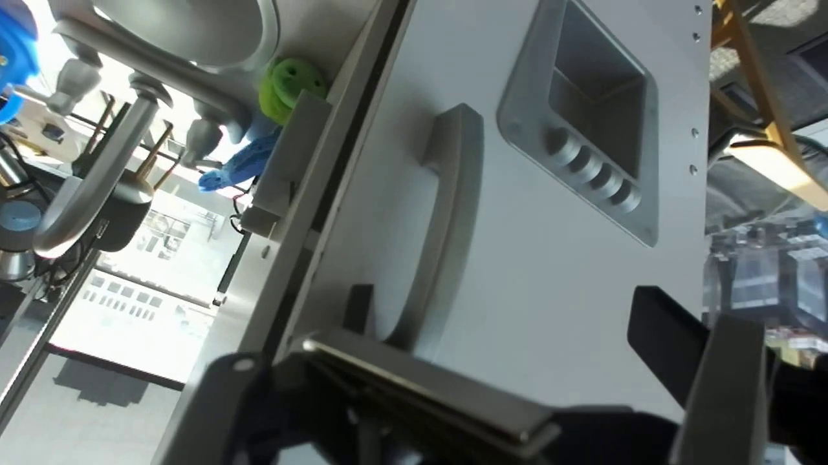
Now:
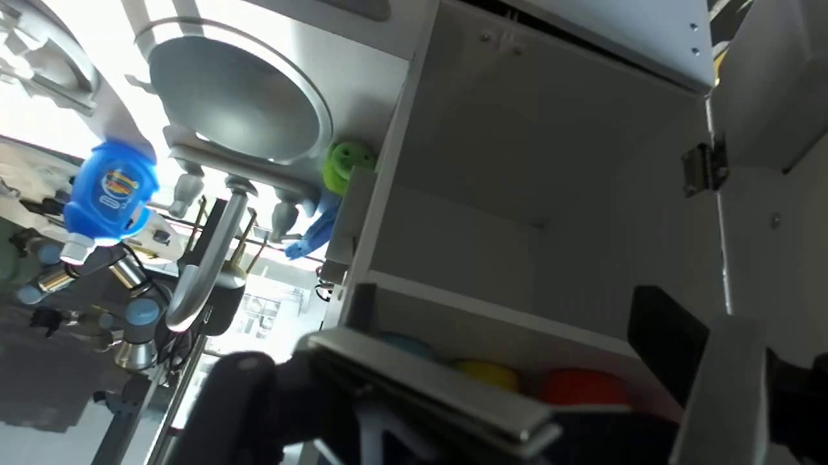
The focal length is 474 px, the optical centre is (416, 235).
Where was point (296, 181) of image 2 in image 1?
[223, 97]
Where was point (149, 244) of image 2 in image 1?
[36, 138]
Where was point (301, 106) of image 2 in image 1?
[243, 1]
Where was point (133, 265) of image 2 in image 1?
[12, 160]
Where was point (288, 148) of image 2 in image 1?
[218, 52]
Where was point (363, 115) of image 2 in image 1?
[320, 27]
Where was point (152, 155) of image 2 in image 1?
[31, 26]
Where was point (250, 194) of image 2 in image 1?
[161, 101]
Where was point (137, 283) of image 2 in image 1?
[16, 181]
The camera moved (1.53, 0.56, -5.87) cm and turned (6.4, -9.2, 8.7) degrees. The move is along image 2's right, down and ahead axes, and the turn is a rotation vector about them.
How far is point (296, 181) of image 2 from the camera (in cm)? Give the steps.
In image 1: (223, 97)
Lens distortion: small
Without the rotation = (223, 97) rotated by (-6.4, 9.2, -8.7) degrees = (297, 181)
Disparity in x = 297 - 296 = 1 px, too small to triangulate
Estimated depth: about 50.0 cm
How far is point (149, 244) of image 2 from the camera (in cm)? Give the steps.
In image 1: (36, 138)
Lens distortion: small
Without the rotation = (36, 138) rotated by (-6.4, 9.2, -8.7) degrees = (145, 246)
Disparity in x = 145 - 149 = -4 px, too small to triangulate
Estimated depth: about 242.6 cm
